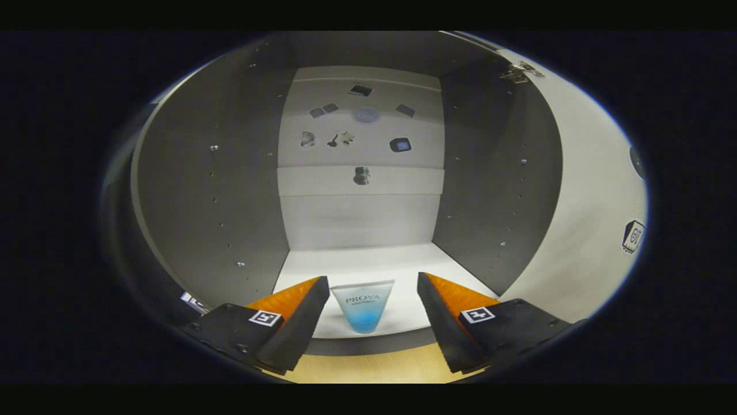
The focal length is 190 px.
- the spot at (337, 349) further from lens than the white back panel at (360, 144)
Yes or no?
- no
